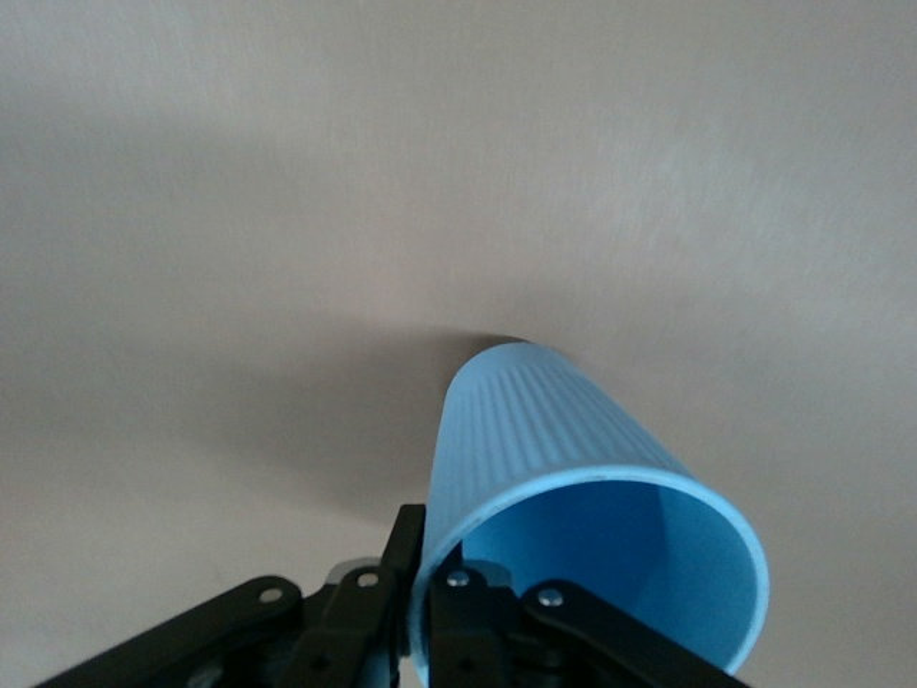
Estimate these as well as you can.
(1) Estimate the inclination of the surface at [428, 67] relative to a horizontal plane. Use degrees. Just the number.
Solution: 0
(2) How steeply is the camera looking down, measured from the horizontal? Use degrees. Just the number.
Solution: 74
